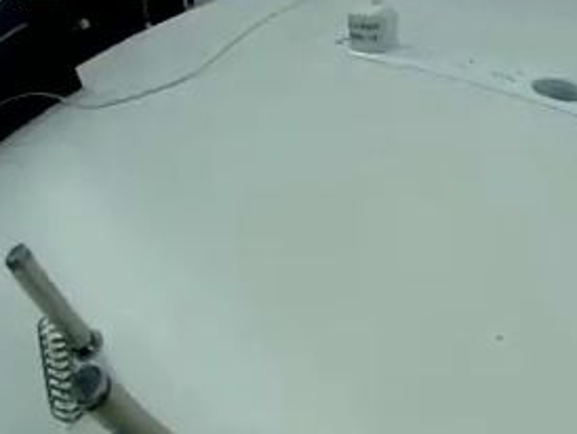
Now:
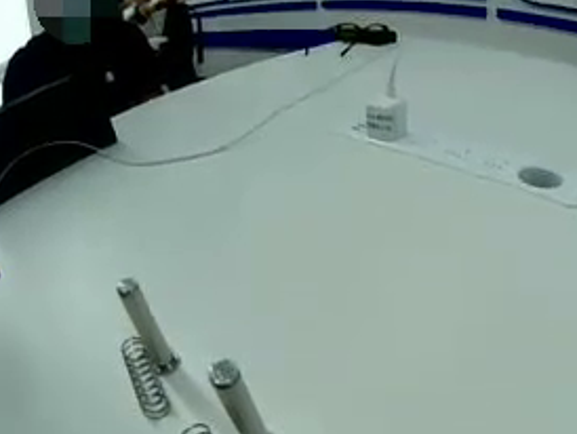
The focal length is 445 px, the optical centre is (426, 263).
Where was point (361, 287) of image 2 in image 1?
[327, 230]
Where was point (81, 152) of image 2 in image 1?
[44, 103]
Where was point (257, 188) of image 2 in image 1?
[217, 116]
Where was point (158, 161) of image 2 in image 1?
[124, 98]
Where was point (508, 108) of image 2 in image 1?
[517, 19]
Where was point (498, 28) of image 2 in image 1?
out of view
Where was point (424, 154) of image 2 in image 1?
[417, 66]
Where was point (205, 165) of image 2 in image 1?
[165, 97]
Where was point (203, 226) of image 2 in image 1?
[150, 166]
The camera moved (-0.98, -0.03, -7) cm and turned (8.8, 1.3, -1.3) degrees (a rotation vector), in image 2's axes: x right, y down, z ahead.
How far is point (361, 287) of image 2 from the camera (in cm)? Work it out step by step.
In image 1: (327, 230)
Lens distortion: small
Without the rotation = (327, 230) rotated by (-8.8, -1.3, 1.3) degrees = (316, 296)
Shift in x = 316 - 361 = -45 px
Pixels from centre = 316 - 426 = -110 px
Depth = (focal length * move right - pixels from centre * move ahead) / shift = (445 * (-0.98) - (-110) * (-7)) / (-45) = (-436.1 - 770) / (-45) = -1206.1 / (-45) = 26.8 cm
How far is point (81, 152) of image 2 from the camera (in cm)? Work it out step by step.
In image 1: (44, 103)
Lens distortion: too large to triangulate
Estimated depth ≈ 45.8 cm
